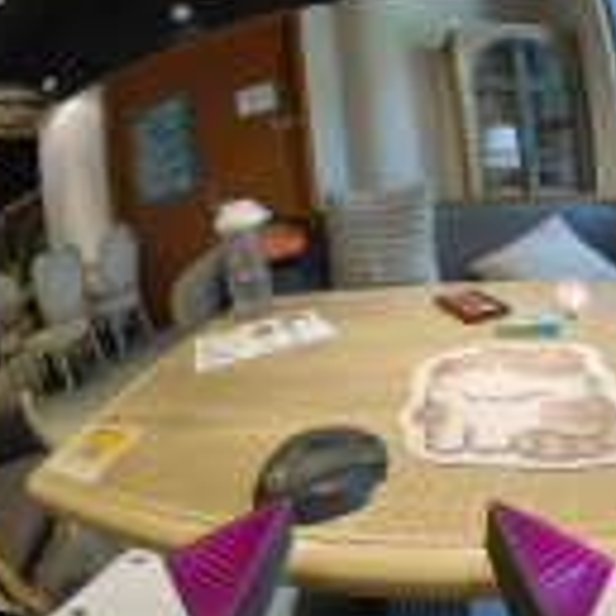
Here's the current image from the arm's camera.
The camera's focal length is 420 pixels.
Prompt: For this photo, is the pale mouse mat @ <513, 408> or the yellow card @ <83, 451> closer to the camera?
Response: the pale mouse mat

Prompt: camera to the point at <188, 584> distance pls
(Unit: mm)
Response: 90 mm

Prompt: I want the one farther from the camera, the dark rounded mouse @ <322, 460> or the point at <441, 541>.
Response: the dark rounded mouse @ <322, 460>

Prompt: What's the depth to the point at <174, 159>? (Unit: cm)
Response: 318 cm

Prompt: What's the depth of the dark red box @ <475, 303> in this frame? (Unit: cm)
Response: 62 cm

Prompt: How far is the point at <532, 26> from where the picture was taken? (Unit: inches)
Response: 73 in

